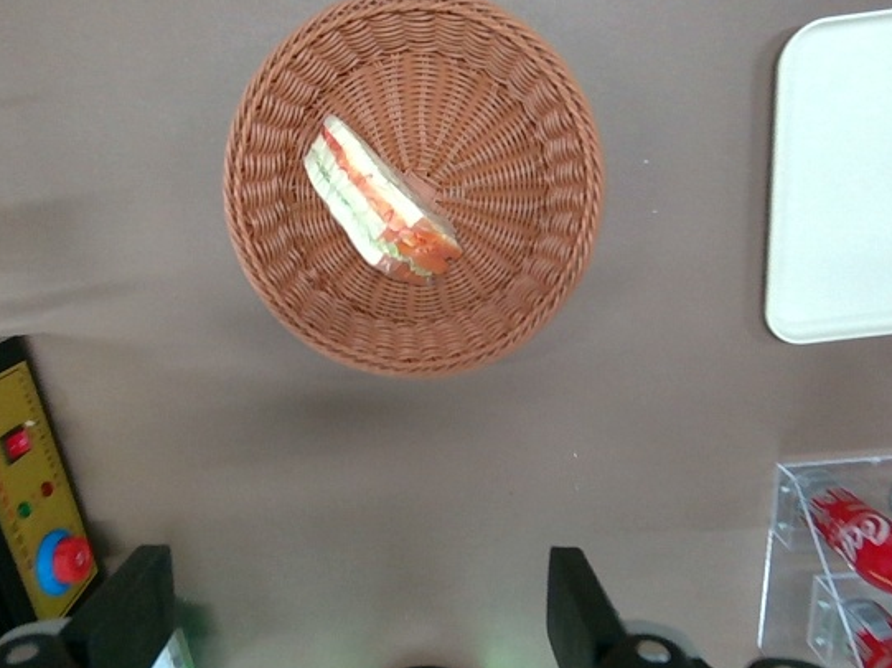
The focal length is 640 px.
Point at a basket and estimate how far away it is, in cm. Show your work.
Position in the image: (525, 96)
Edge pixels: (223, 181), (602, 181)
Apparent span = 602 - 223 = 379 px
Physical span ≈ 29.3 cm
Distance from the camera = focal length * physical span / apparent span = 640 * 29.3 / 379 = 49.5 cm
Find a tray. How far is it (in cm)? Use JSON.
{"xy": [854, 178], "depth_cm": 53.5}
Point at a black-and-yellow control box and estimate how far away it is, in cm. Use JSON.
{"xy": [22, 475], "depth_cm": 55.7}
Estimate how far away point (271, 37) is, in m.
0.51
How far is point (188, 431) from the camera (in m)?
0.62
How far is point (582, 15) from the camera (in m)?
0.50
